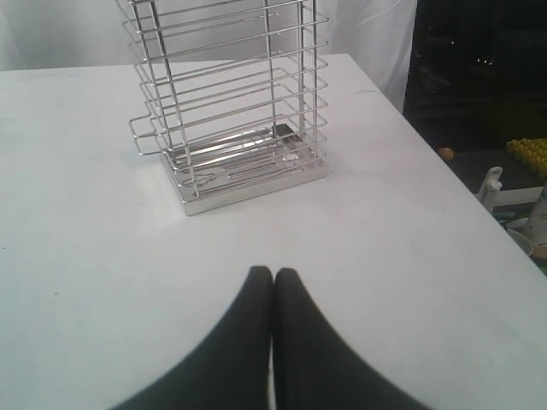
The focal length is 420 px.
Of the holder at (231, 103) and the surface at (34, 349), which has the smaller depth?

the surface at (34, 349)

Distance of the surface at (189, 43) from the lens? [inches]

30.2 inches

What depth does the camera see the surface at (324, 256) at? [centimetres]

34.4 centimetres

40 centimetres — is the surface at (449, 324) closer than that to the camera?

yes

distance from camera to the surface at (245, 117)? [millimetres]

550 millimetres

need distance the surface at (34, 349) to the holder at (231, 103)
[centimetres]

38.8 centimetres

